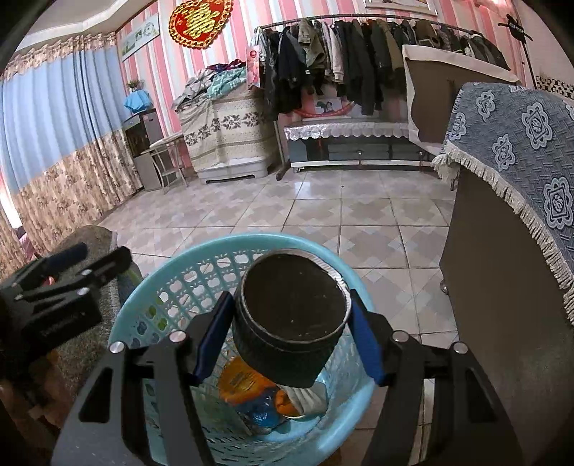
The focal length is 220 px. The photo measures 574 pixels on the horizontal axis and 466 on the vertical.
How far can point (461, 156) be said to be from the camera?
0.382 m

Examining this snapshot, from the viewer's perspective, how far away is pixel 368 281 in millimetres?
794

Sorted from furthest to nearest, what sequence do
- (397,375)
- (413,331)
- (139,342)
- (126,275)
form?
(413,331) → (126,275) → (139,342) → (397,375)

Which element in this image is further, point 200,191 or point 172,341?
point 200,191

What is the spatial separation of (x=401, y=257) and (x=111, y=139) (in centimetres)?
316.9

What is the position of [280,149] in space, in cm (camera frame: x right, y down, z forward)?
(-7.2, -80.4, 196.5)

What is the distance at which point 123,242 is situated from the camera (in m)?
1.420

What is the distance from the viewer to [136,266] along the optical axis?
619 mm

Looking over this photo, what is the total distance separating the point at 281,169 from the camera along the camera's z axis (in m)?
1.857

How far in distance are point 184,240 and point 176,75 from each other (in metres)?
2.024

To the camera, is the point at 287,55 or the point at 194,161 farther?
the point at 194,161

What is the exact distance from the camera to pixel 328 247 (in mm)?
996

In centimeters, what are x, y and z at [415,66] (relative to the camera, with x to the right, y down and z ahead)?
(79.4, -105.8, 89.7)

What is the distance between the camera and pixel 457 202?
0.505 m

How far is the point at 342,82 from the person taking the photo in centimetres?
124.3

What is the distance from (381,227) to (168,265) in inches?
40.01

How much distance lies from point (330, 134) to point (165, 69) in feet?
6.971

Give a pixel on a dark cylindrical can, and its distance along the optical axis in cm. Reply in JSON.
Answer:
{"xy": [291, 315], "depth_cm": 9.9}
